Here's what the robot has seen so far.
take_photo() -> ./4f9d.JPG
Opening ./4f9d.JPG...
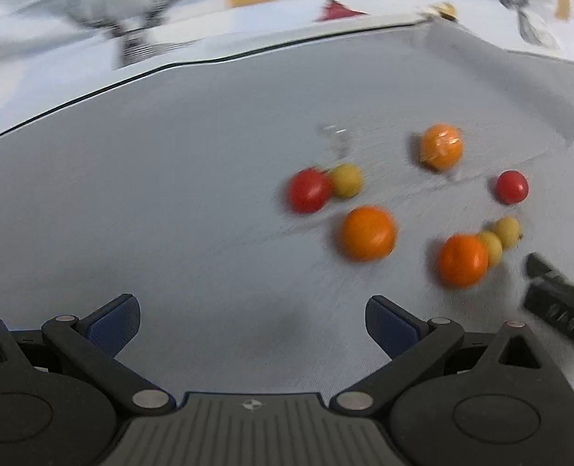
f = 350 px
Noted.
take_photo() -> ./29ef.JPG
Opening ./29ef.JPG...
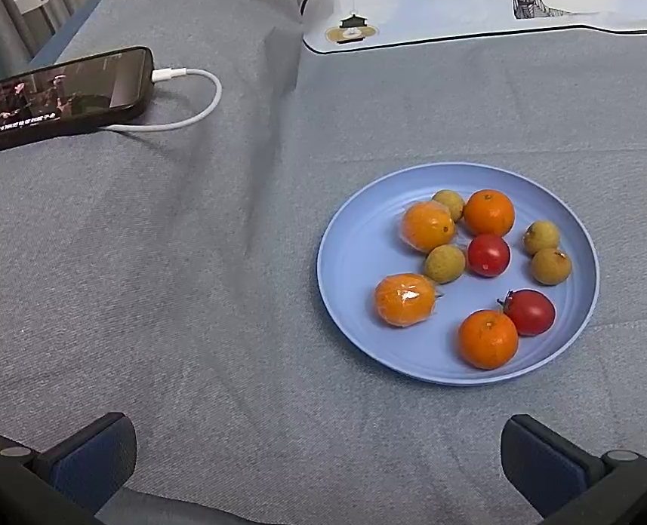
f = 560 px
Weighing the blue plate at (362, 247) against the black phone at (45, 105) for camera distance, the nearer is the black phone.
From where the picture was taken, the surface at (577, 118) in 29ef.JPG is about 19.5 inches away.
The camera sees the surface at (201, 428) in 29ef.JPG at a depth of 11.0 inches.
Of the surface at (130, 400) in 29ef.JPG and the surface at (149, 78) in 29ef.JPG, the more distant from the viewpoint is the surface at (149, 78) in 29ef.JPG.
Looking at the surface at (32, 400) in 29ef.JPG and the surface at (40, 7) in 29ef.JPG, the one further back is the surface at (40, 7) in 29ef.JPG.
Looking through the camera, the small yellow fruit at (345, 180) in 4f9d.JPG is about 9.8 inches away.
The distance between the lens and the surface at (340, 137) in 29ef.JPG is 20.5 inches.
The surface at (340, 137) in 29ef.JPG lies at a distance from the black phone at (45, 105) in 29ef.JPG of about 11.0 inches.
